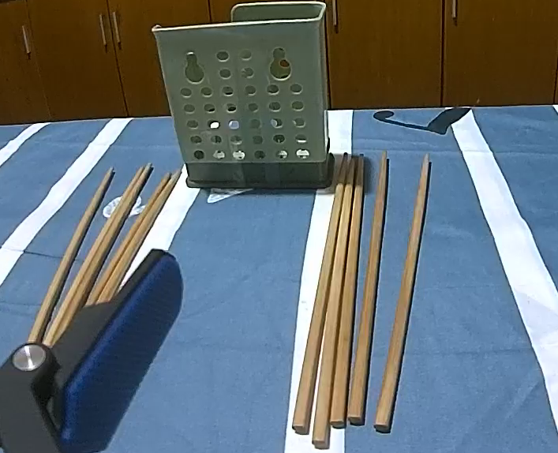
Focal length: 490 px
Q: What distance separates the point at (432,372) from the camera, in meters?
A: Close to 0.244 m.
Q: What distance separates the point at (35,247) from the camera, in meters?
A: Close to 0.375 m.
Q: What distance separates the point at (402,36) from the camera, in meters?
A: Close to 1.421 m.
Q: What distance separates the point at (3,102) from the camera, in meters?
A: Close to 1.789 m.
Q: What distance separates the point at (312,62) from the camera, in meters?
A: Close to 0.339 m.
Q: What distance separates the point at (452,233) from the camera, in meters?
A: Close to 0.335 m.
